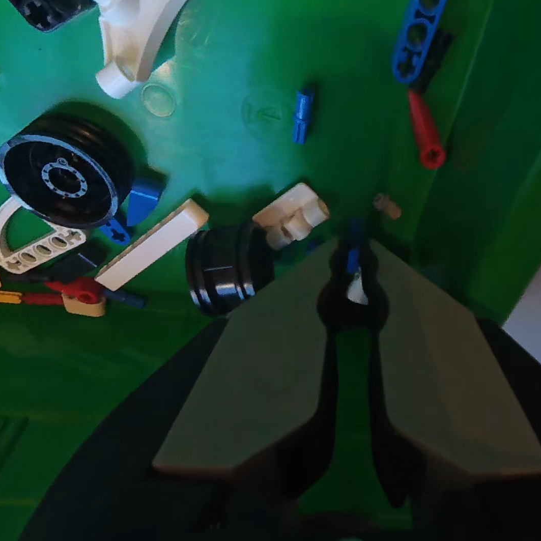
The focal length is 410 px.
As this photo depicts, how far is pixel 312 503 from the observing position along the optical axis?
134mm

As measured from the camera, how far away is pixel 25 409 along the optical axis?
162 millimetres

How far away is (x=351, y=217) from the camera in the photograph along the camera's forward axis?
0.145 m

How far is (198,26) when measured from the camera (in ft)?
0.375

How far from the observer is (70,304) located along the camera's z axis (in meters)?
0.183

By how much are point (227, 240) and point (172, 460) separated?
0.081 metres

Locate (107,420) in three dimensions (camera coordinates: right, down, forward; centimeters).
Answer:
(-2.7, 2.7, 7.9)

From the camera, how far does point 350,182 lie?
0.136 m

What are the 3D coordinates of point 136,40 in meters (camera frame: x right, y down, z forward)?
(-0.030, -0.056, 0.112)

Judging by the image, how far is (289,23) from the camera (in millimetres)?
109

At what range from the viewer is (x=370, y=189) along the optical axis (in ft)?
0.448

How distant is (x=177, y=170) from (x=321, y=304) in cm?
7.2

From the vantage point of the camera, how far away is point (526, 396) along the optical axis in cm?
6.7

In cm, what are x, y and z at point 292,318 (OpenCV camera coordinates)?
(0.7, 1.1, 9.6)
